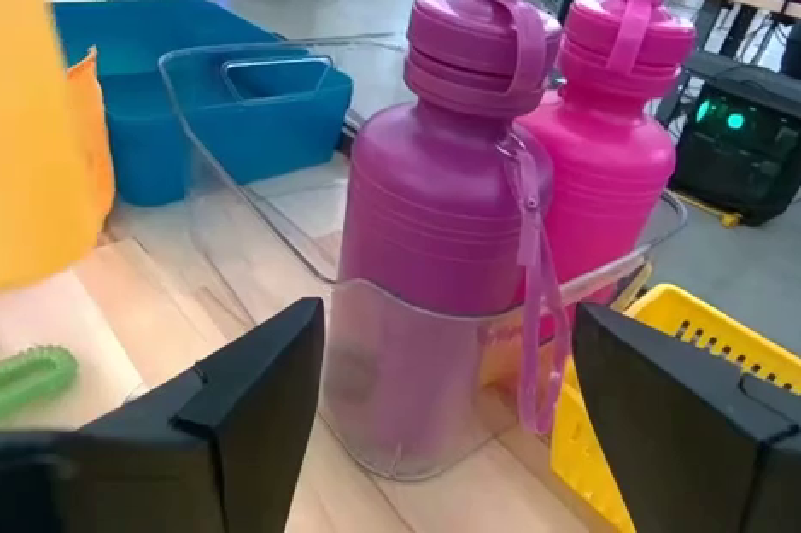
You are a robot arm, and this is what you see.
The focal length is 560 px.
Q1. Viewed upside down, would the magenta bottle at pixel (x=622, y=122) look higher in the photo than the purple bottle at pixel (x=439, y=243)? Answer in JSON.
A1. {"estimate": "no"}

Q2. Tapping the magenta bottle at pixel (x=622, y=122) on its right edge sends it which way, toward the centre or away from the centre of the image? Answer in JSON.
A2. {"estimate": "toward the centre"}

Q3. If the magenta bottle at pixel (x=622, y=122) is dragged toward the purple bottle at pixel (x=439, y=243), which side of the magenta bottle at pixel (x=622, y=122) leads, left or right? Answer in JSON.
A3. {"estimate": "left"}

